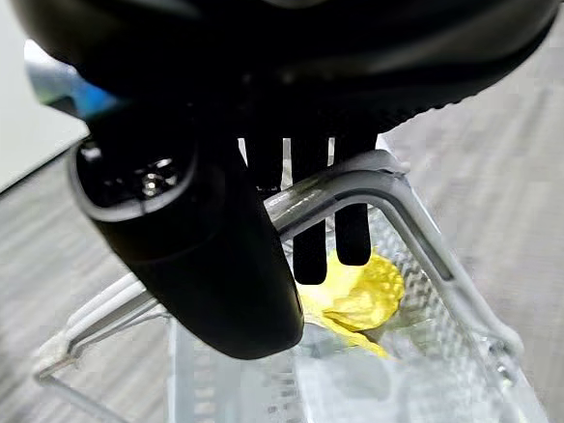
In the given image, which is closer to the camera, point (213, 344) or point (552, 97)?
point (213, 344)

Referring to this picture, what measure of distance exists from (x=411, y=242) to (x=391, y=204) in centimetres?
2.4

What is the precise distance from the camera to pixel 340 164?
0.09 m

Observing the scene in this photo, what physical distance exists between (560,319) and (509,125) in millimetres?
751

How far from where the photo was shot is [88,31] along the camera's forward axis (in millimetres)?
45

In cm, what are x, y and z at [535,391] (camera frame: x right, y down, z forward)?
(46.3, 32.9, 50.2)

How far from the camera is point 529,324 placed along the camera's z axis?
1.907 feet

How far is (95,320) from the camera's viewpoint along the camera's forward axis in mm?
182

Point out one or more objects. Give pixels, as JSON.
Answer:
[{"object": "yellow vegetable", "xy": [360, 290]}]

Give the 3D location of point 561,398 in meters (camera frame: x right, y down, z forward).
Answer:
(0.495, 0.331, 0.481)

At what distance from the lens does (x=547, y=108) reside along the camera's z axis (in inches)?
41.04

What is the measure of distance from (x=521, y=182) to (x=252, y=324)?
41.78 inches

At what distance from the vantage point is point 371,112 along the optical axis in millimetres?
61

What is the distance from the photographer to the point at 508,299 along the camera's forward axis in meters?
0.63

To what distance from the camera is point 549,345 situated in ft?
1.79

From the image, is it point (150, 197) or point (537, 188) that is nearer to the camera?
point (150, 197)

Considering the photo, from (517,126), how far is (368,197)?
1.25 metres

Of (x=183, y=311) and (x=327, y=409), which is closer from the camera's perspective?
(x=183, y=311)
